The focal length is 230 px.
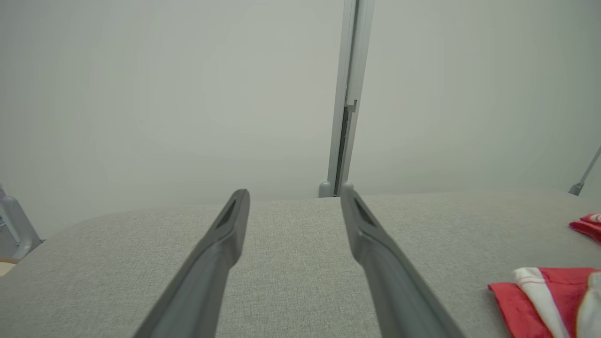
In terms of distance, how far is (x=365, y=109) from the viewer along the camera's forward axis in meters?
0.67

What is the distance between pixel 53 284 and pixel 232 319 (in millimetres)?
222

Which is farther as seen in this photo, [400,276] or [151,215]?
[151,215]

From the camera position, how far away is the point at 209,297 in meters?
0.07

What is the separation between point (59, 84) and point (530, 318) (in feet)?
3.05

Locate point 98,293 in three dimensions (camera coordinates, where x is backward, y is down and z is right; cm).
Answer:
(-23.5, 12.0, -21.5)

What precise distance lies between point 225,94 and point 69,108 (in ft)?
1.27

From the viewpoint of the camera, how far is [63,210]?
0.66 meters

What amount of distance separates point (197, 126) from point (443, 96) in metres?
0.72

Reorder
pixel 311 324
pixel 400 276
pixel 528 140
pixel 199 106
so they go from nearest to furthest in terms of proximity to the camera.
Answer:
pixel 400 276
pixel 311 324
pixel 199 106
pixel 528 140

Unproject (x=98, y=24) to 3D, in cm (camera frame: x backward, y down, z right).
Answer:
(-48.4, -35.1, -45.4)

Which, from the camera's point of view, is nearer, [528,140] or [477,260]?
[477,260]

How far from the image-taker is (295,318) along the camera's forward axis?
216mm

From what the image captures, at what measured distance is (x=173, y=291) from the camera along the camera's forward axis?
0.198 feet

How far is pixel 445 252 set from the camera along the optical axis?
0.972 feet

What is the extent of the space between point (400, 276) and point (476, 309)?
9.50 inches

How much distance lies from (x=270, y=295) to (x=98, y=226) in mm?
318

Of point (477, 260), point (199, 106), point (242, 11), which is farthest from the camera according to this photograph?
point (199, 106)

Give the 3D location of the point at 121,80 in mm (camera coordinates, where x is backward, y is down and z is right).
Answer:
(-542, -245, -436)

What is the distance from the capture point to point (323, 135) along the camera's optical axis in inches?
27.34

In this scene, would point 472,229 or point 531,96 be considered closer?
point 472,229

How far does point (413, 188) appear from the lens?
0.82 metres

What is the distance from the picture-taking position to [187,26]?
20.42 inches
